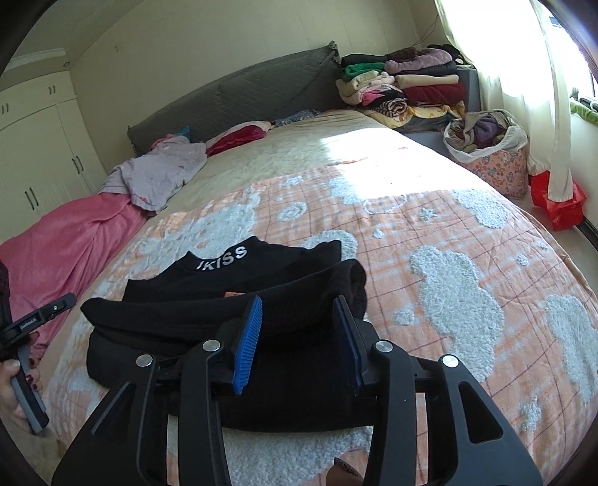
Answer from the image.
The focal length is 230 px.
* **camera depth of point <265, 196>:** 547 mm
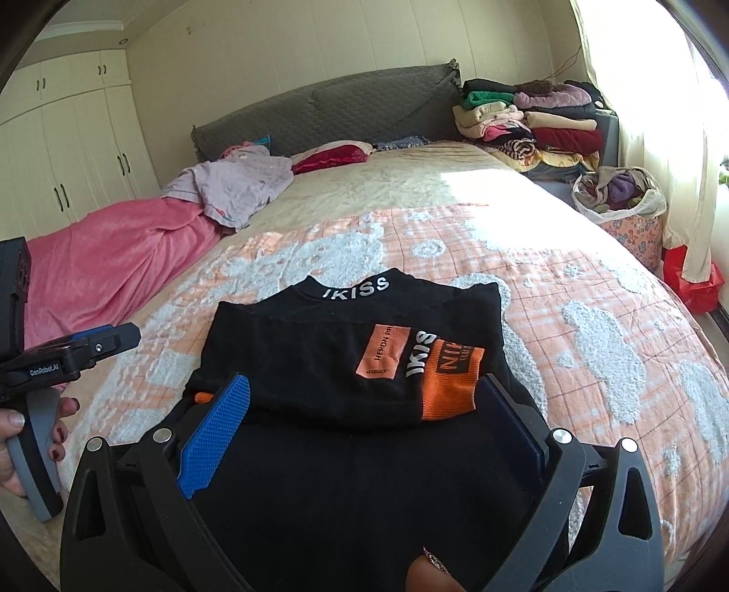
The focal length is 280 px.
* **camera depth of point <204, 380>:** 273 mm
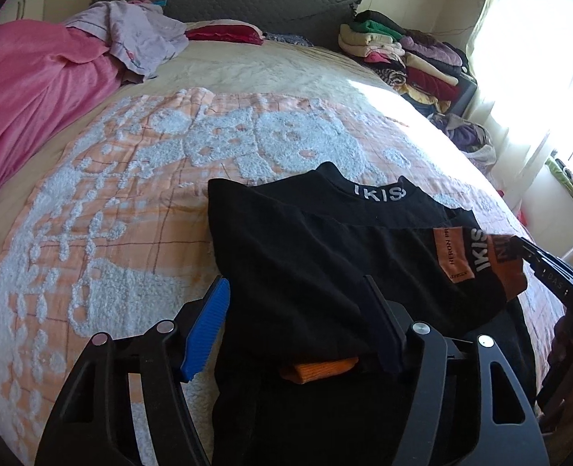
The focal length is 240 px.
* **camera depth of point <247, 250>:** 180 mm
